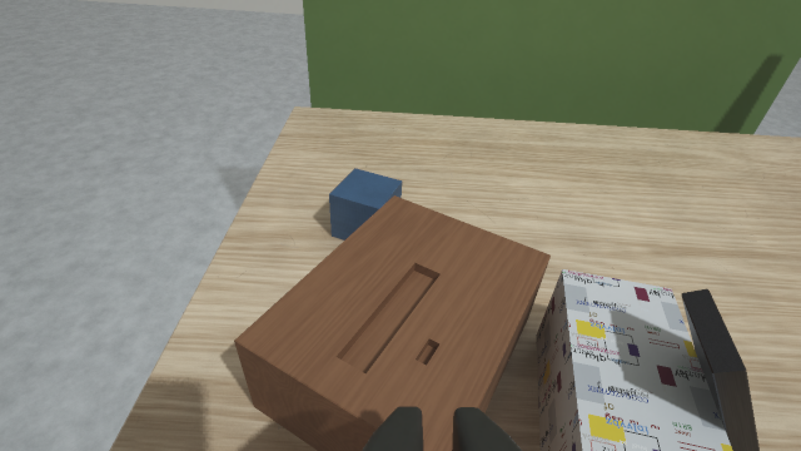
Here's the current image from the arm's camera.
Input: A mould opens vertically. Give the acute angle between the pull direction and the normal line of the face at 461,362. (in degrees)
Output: 0 deg
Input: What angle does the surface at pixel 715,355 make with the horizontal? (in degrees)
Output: 33 deg
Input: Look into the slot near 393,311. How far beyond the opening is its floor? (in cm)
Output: 0.6 centimetres
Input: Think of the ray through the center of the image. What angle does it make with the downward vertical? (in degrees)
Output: 52 deg
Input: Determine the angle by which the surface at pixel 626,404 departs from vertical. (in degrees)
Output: 90 deg
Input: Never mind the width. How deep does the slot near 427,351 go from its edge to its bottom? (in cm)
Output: 0.5 centimetres
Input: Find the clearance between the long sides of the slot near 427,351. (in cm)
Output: 0.6 centimetres
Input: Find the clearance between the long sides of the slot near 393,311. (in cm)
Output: 1.7 centimetres
